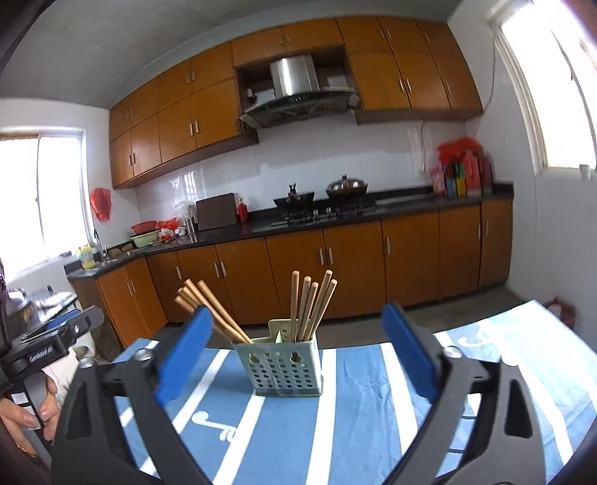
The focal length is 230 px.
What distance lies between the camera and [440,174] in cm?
166.9

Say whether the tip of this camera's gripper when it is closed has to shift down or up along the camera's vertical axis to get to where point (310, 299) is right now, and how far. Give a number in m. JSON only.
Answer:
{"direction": "down", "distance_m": 0.030}

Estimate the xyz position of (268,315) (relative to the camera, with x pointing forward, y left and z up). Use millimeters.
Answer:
(1674, 226, -554)

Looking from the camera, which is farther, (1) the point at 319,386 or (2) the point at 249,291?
(2) the point at 249,291

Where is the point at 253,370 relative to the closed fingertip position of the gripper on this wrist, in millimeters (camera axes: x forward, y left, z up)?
(227, 80, -190)

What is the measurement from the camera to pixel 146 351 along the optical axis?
0.07 meters

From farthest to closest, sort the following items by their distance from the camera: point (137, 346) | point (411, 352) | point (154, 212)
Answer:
point (154, 212) > point (137, 346) > point (411, 352)

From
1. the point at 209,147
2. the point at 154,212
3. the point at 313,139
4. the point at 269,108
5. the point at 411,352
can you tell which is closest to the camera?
the point at 411,352

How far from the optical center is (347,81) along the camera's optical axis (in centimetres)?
167.2

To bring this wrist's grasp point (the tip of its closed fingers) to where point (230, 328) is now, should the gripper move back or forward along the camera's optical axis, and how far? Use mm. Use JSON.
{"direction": "forward", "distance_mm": 198}

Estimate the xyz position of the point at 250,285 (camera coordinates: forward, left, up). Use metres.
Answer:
(1.626, 0.343, -0.314)

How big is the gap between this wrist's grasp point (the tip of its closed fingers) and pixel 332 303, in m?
1.53

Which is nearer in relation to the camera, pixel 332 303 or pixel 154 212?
pixel 332 303

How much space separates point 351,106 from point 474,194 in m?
1.24

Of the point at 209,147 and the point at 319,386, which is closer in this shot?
the point at 319,386

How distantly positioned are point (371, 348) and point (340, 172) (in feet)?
5.53

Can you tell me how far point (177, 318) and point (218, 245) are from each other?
35.51 inches

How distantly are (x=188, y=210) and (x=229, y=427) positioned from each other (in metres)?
2.17

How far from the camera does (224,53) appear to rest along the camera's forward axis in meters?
1.40

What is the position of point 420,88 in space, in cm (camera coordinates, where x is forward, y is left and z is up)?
(129.9, -94.2, 118.6)

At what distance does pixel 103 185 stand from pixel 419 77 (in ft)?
10.28

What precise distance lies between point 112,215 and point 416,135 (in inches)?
123.22

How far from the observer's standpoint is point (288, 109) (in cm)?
151.4

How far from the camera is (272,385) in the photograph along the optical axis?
14.19 inches

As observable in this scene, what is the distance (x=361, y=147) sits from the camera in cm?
183.3

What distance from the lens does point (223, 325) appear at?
12.61 inches

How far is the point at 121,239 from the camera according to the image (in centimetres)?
197.9
